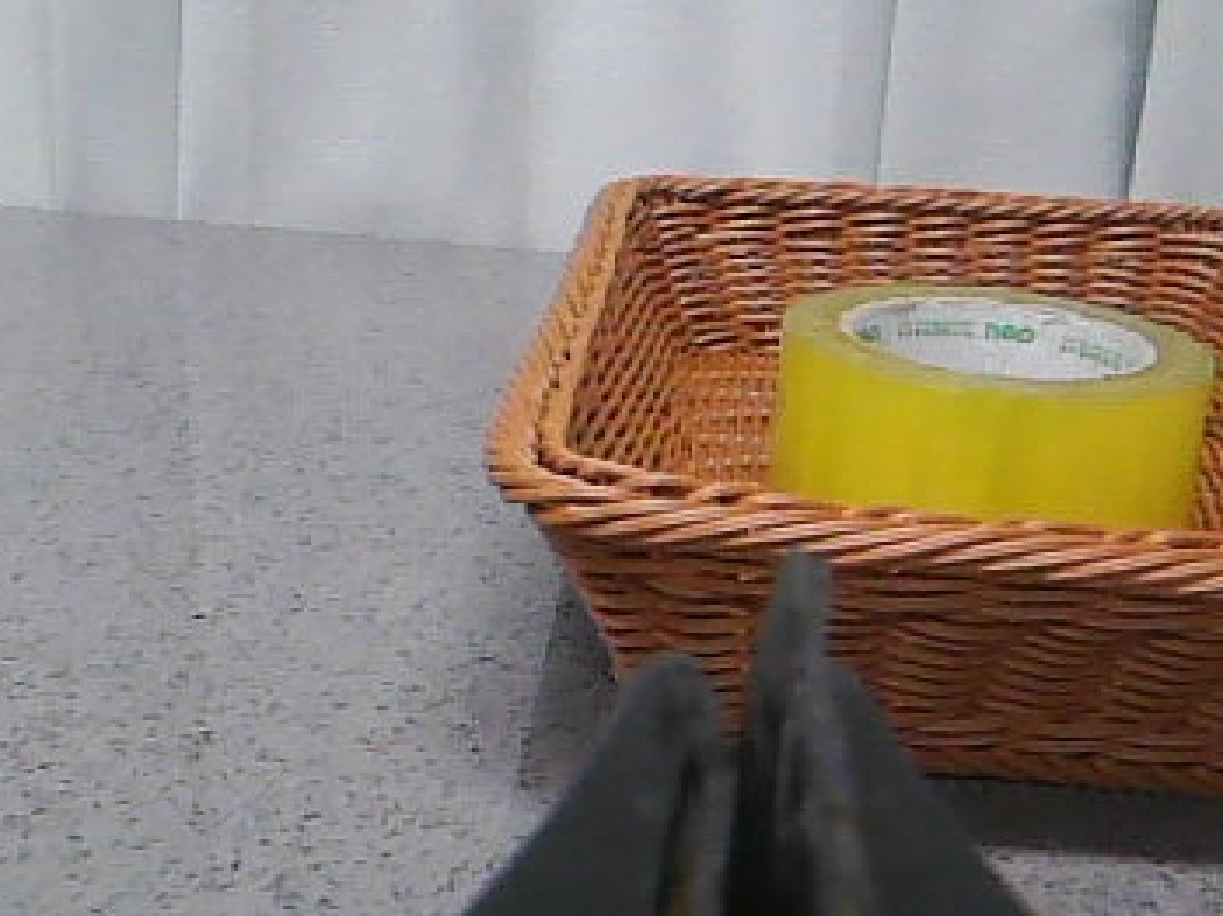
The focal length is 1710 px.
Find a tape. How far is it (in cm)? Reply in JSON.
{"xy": [948, 400], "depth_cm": 39.6}
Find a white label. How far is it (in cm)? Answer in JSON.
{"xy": [962, 333], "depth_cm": 48.3}
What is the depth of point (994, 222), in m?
0.61
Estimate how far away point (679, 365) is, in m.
0.57
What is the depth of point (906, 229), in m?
0.61
